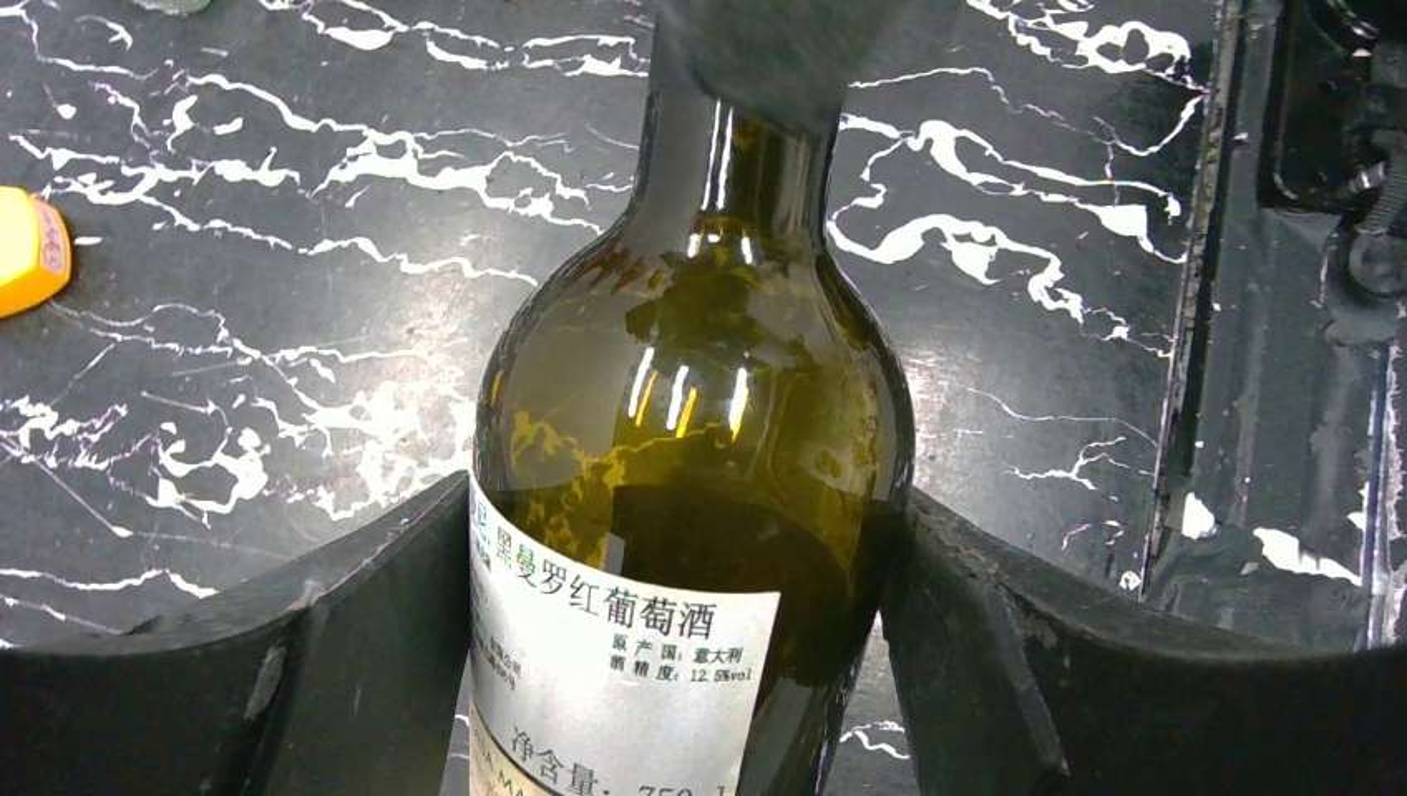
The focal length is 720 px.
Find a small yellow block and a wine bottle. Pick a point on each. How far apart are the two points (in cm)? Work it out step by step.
Small yellow block: pixel (37, 252), depth ~ 25.7 cm
Wine bottle: pixel (696, 430), depth ~ 9.3 cm
Difference in the image plane ~ 24.5 cm
Depth difference = 25.7 - 9.3 = 16.4 cm
Straight-line distance = sqrt(difference in the image plane**2 + depth difference**2) = sqrt(24.5**2 + 16.4**2) = 29.5 cm
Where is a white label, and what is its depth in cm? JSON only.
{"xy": [618, 662], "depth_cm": 9.8}
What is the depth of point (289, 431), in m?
0.26
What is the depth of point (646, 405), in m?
0.09
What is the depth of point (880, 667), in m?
0.24
